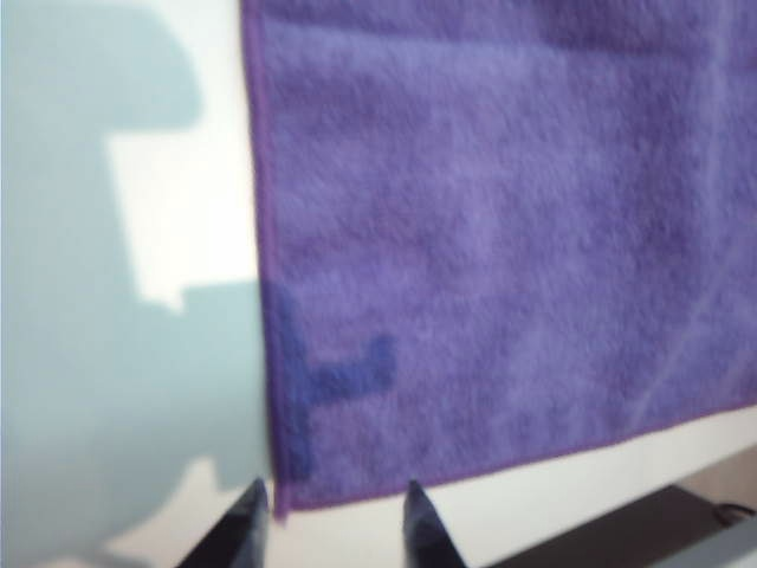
<question>Tell me the horizontal and vertical moves to align the end effector with the cloth at (x=509, y=188).</question>
<answer>Right 49 millimetres, up 19 millimetres</answer>
<question>What is the projected distance from the fingertips to the cloth at (x=509, y=188) along the approach direction?</question>
<answer>113 millimetres</answer>
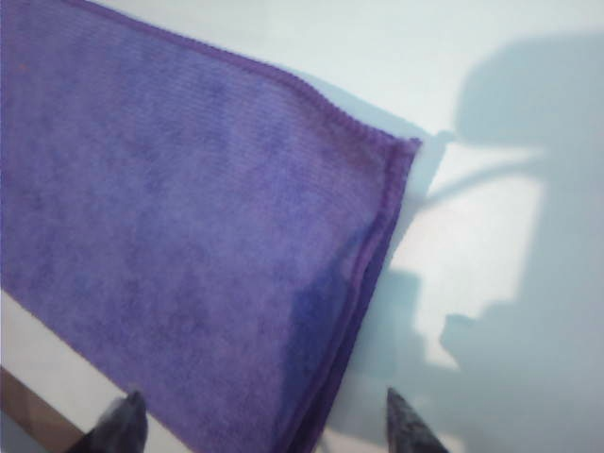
<question>What is the projected distance from the fingertips to the cloth at (x=200, y=212) along the approach direction?</question>
<answer>83 millimetres</answer>
